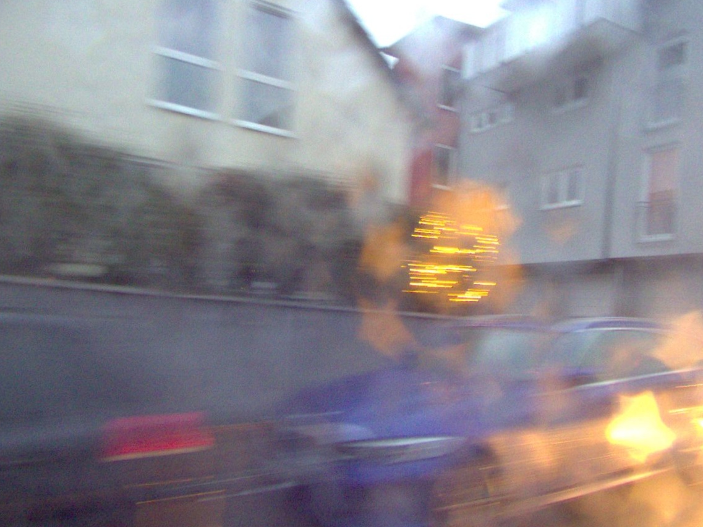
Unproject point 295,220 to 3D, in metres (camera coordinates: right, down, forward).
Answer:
(-0.66, -0.47, 7.09)

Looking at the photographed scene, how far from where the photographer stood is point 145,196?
19.7 ft

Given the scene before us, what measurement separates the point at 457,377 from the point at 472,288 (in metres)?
4.64

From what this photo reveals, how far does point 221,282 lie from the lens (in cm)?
695

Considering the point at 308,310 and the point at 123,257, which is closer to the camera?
the point at 123,257

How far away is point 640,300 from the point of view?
61.0 feet

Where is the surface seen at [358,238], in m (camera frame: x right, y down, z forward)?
(0.07, -0.29, 7.52)

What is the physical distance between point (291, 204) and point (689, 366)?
4229 mm

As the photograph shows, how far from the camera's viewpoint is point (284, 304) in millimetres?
7034

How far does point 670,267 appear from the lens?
704 inches

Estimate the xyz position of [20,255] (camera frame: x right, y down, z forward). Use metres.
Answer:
(-3.26, -0.08, 5.78)

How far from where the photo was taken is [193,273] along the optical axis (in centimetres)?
678

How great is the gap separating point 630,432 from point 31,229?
17.4ft

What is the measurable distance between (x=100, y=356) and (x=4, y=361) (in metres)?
0.39

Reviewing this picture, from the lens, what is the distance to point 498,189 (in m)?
22.8

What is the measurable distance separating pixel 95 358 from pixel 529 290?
20.8 metres

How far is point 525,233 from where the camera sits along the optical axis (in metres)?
21.1

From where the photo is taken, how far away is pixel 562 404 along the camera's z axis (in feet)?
14.1

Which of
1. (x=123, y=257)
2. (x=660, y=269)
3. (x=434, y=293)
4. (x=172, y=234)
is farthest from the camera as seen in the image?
(x=660, y=269)

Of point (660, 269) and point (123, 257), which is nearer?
point (123, 257)

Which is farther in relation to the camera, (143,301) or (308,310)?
(308,310)

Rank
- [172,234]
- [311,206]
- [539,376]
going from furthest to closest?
[311,206] → [172,234] → [539,376]

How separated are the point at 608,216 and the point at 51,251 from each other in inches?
645
